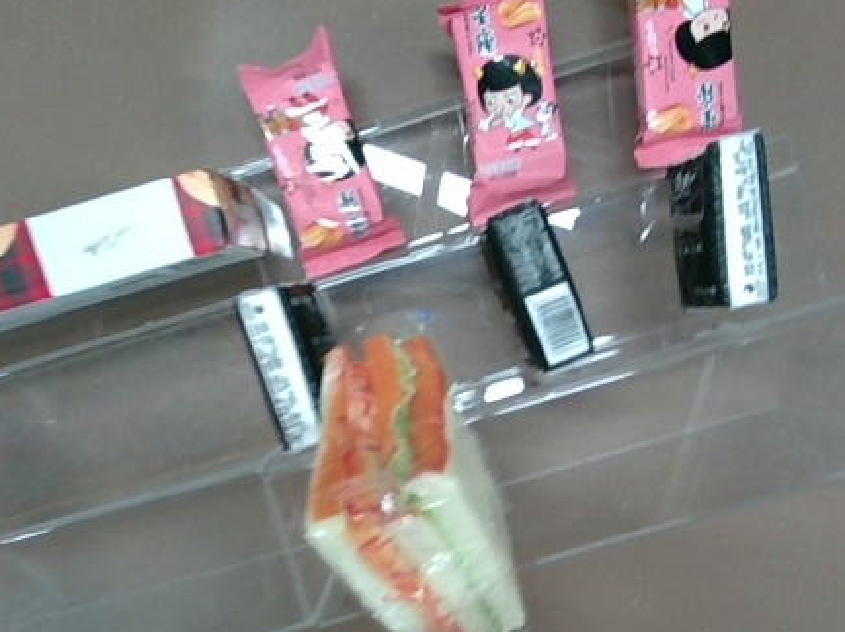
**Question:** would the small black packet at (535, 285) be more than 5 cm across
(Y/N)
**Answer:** N.

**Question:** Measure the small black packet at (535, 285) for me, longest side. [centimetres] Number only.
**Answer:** 7.1

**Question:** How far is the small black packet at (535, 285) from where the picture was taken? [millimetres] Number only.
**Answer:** 331

